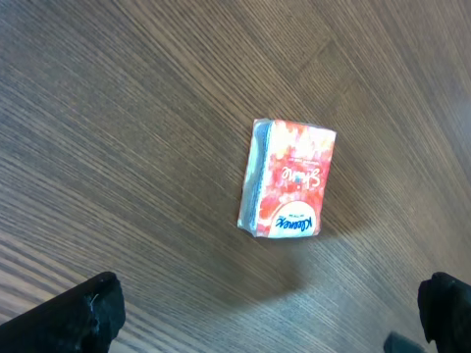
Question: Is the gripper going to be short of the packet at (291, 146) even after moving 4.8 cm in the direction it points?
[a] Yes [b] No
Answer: [a]

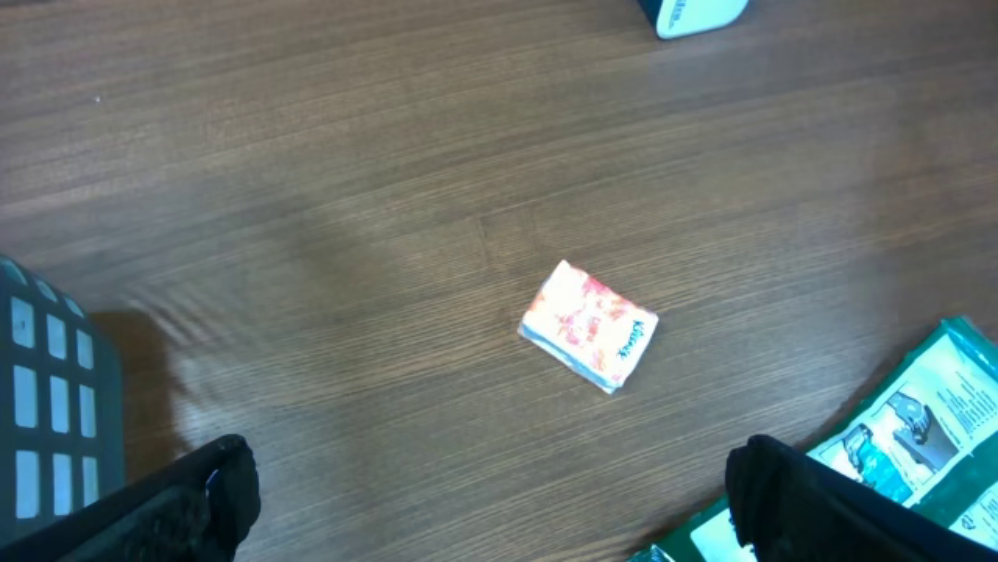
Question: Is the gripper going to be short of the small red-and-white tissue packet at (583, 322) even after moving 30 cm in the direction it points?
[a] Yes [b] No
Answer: [b]

